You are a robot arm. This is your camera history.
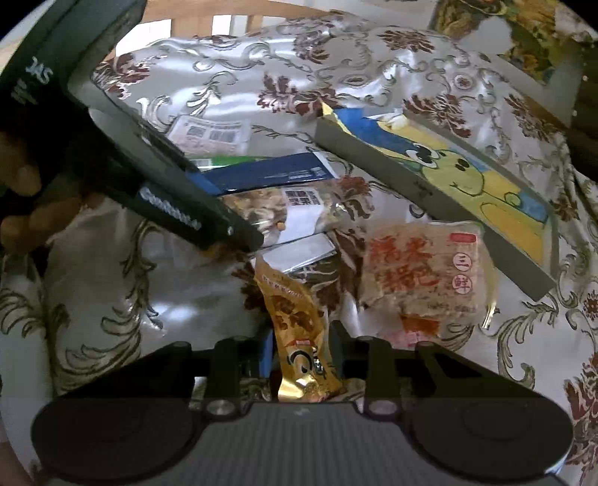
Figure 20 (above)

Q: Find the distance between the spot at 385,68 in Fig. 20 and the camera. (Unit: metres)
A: 0.482
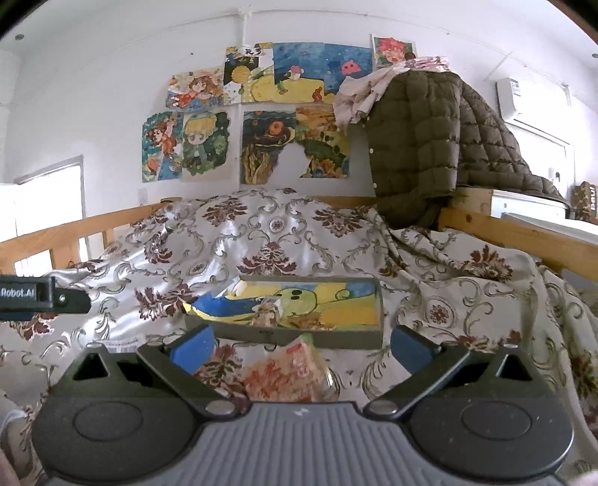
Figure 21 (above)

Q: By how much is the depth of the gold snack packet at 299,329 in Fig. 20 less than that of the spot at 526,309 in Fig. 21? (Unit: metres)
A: 0.189
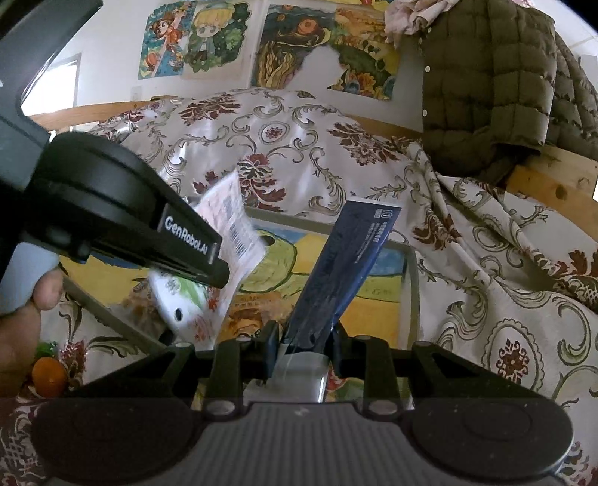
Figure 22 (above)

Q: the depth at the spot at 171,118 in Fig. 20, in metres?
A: 0.279
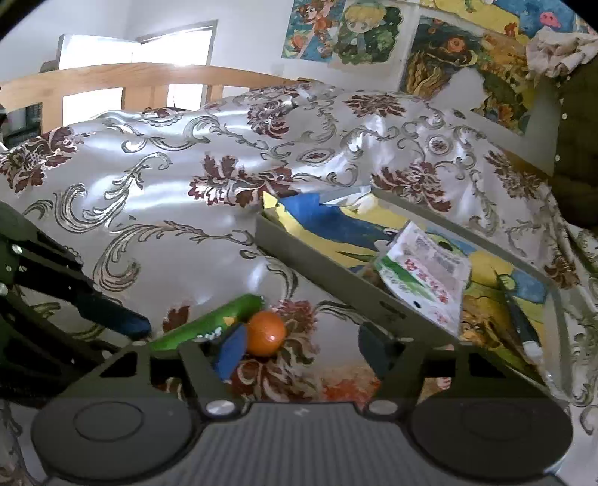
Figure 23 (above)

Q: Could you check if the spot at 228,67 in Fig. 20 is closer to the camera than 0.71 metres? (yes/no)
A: Yes
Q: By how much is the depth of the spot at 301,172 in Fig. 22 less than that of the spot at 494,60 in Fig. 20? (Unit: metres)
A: 0.166
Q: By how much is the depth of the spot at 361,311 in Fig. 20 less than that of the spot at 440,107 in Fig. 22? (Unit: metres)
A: 0.391
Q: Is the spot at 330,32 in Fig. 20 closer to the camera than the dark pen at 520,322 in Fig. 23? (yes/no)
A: No
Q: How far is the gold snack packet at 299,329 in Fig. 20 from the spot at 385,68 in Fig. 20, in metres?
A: 0.602
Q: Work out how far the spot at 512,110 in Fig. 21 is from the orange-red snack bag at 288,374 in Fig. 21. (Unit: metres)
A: 1.755
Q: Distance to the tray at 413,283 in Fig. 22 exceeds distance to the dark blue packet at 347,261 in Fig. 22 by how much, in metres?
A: 0.112
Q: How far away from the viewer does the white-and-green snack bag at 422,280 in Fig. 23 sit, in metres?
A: 0.225
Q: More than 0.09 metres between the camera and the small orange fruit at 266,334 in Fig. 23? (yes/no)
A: Yes
